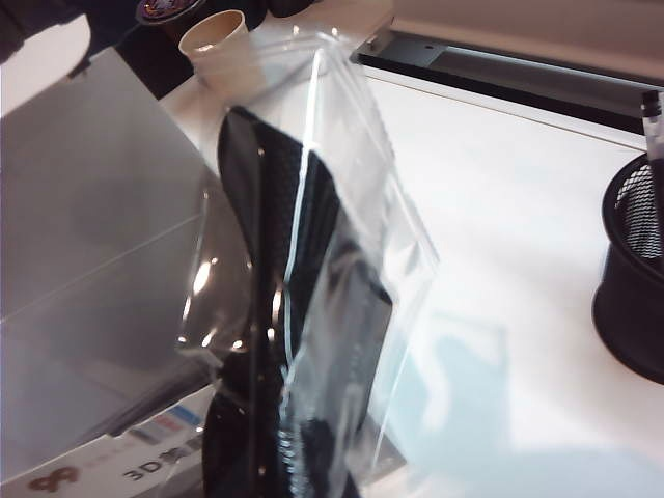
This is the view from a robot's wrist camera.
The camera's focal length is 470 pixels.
how far away is the spot at <624, 130> from the camera in this shot
Use metres.
Answer:
0.373
how far is the spot at <127, 327> from the spot at <550, 215> in real life
Use metres.
Answer:
0.289
More than 0.7 metres between the camera and the spot at <550, 215>?
Answer:
no
Would you say the spot at <81, 243> lies more than 0.3 metres from where the camera is?
Answer:
no
